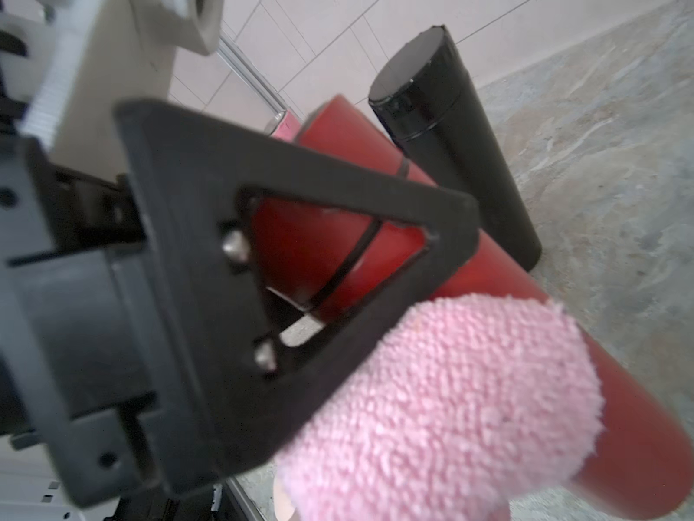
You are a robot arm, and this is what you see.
Q1. What's the distance to the black thermos at (453, 157) from the camera position (cm)? Roughly is fine. Number only.
A1. 22

Q2. Report the depth value at the surface at (342, 112). Measure in cm. Roughly is fine. Number only.
A2. 9

Q3. Judging from the image, how far is the surface at (373, 172) from the black thermos at (453, 157) (cm)? Roughly is fine. Number only.
A3. 17

Q4. How far from the camera would you say the pink cloth at (453, 405) is (cm)? Roughly is fine. Number only.
A4. 5

Q5. Report the depth difference of the surface at (373, 32) with respect to the surface at (373, 172). Measure in cm. Roughly is fine. Number only.
A5. 48

Q6. Give the range difference of the surface at (682, 347) relative to the surface at (344, 203). Measure in cm. Roughly is fine. Number only.
A6. 13

